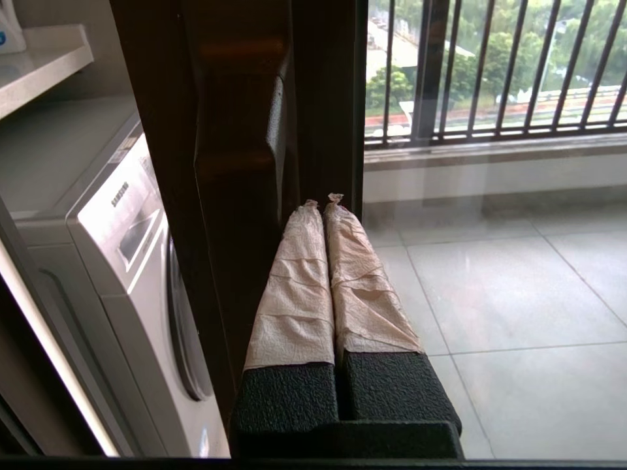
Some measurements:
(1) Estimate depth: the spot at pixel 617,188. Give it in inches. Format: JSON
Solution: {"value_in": 83.5}
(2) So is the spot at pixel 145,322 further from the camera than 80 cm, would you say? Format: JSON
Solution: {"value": false}
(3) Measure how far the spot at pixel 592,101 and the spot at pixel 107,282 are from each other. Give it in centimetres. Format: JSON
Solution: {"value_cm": 221.4}
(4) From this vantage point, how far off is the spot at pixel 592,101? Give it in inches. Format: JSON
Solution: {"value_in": 79.4}
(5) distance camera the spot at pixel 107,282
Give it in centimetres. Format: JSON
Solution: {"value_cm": 55.8}
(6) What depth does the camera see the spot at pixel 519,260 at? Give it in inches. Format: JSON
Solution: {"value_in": 71.8}
